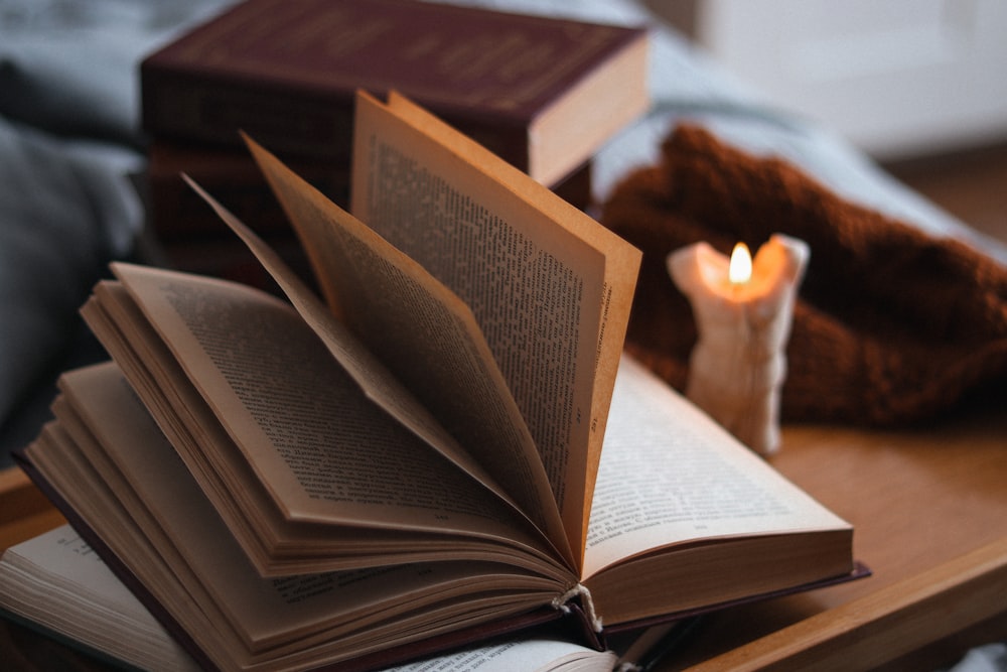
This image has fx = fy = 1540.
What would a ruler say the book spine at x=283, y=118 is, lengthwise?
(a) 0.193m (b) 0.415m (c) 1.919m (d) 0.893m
(a) 0.193m

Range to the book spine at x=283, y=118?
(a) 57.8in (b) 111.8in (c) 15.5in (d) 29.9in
(d) 29.9in

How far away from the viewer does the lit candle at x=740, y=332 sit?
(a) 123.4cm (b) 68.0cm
(b) 68.0cm

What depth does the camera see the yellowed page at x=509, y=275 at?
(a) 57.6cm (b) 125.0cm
(a) 57.6cm

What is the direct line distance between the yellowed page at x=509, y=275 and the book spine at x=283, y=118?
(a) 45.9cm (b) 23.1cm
(b) 23.1cm

